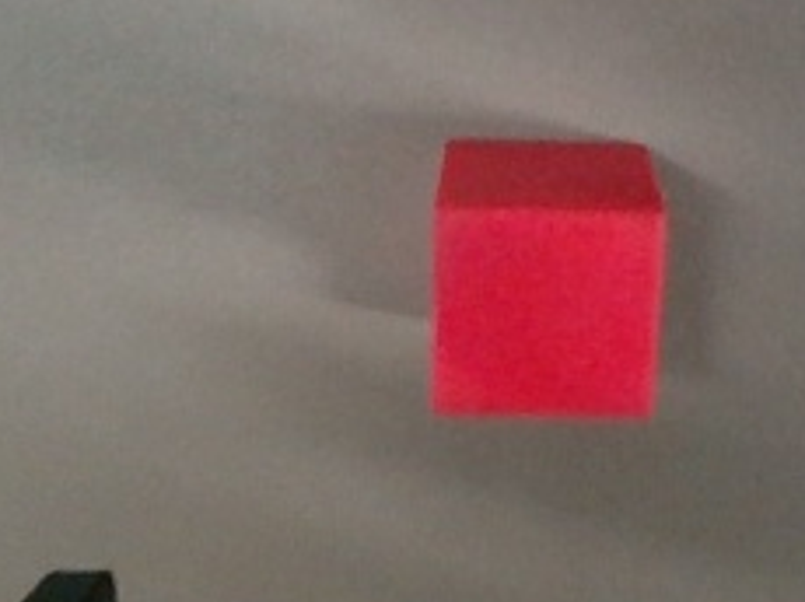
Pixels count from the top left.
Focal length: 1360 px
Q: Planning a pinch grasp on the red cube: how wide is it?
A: About 32 millimetres
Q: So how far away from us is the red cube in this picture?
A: About 191 millimetres
